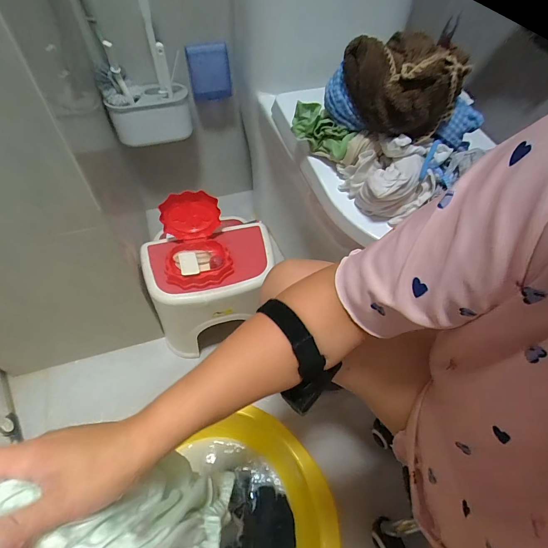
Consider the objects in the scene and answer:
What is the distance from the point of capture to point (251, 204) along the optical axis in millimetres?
1244

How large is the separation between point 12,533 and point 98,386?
68.6 centimetres

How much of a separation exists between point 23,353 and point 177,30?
790 mm

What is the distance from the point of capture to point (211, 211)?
0.702m

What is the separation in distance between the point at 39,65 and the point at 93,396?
723 millimetres

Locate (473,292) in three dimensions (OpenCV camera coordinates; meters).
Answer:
(0.141, 0.013, 0.232)

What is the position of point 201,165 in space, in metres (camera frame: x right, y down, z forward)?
(-0.240, -0.356, 1.084)

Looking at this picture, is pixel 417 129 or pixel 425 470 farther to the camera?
pixel 417 129

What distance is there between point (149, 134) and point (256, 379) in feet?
2.502

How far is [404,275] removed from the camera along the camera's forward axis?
25.8 centimetres

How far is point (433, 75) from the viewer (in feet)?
1.257

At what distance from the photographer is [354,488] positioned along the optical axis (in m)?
0.669

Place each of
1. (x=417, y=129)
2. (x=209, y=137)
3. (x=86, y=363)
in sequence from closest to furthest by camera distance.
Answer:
(x=417, y=129) < (x=86, y=363) < (x=209, y=137)

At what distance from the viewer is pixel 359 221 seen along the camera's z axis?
1.616ft

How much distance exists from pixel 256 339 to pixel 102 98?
72.3 cm

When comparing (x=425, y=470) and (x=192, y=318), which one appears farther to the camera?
(x=192, y=318)

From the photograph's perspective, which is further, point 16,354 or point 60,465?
point 16,354

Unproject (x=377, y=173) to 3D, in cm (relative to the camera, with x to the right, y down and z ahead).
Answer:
(14.1, -13.7, 45.0)

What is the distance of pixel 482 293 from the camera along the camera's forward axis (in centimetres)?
22.9

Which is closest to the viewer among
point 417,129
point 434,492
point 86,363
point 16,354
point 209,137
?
point 434,492

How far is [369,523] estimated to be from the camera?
0.638 metres

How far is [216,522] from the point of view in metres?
0.338
